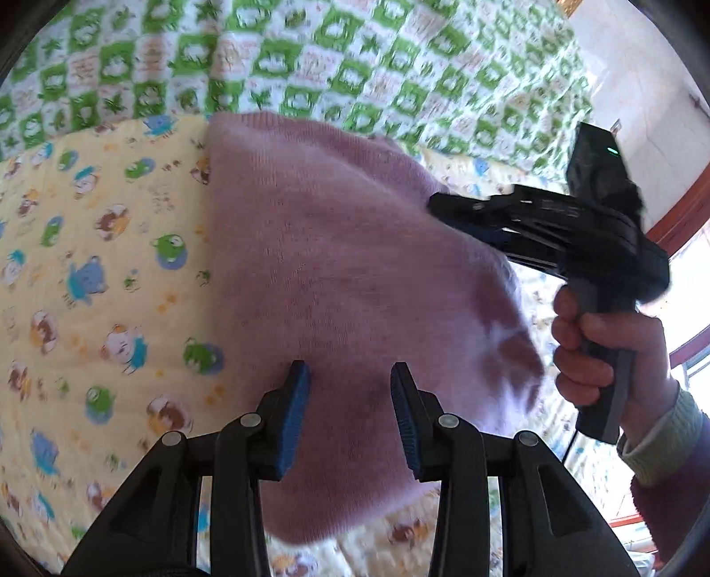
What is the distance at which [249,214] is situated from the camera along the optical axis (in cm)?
14.7

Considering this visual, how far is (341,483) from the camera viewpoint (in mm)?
109

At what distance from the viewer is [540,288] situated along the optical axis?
1.113 ft

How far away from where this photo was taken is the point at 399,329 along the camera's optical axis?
0.142 metres

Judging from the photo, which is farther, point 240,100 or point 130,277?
point 240,100

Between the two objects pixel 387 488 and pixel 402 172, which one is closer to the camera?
pixel 387 488

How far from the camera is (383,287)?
147 mm

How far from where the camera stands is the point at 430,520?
154 millimetres

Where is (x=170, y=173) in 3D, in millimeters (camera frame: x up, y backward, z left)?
(100, -167, 143)

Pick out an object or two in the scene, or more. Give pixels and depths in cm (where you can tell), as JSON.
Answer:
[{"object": "green-and-white patterned quilt", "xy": [311, 58]}, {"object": "small pink knitted sweater", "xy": [337, 266], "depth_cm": 14.3}, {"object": "yellow cartoon-print sheet", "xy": [89, 266]}]

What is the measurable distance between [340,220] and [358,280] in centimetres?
3.9

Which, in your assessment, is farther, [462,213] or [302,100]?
[302,100]

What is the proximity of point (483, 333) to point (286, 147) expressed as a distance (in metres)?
0.192

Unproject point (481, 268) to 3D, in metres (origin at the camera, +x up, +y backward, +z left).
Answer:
(0.020, -0.169, -0.089)

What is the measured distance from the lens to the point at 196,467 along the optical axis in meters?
0.061

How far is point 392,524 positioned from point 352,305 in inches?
6.64

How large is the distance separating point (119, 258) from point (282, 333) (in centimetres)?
13.3

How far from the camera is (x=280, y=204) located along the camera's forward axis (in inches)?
5.93
